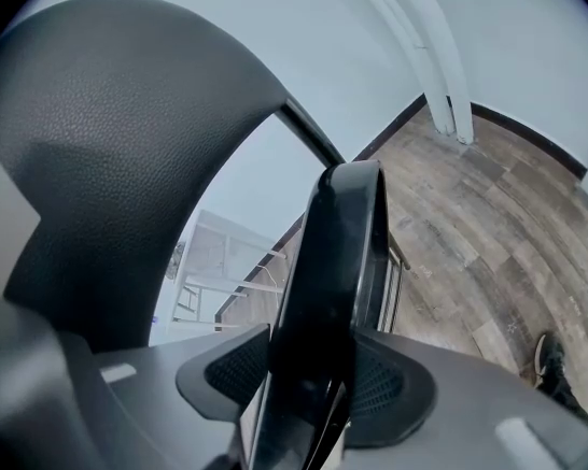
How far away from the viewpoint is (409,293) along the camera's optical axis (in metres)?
0.588

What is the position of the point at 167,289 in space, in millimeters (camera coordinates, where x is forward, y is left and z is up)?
(1481, 1378, -568)

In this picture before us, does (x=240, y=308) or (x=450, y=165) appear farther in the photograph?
(x=240, y=308)

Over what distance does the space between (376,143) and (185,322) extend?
199.7 centimetres

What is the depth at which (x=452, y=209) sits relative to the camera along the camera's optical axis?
0.543 m

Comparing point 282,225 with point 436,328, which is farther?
point 282,225

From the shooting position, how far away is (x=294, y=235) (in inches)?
55.28

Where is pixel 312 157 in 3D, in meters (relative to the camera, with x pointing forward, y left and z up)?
(0.988, -0.114, 0.495)

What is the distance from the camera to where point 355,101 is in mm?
773

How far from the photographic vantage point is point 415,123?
811 mm

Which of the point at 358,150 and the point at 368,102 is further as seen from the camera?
the point at 358,150

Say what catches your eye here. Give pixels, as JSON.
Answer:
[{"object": "padded backrest", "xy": [105, 114]}, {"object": "glossy black panel", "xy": [325, 287]}, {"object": "shoe", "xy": [554, 367]}]

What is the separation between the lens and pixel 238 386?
0.231ft

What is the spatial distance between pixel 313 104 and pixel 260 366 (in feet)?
3.484

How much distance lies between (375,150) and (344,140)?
0.813 feet

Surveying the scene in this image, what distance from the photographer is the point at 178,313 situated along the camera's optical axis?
1.202m

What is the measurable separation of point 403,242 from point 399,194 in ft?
0.937

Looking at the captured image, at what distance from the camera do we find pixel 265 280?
5.019 ft
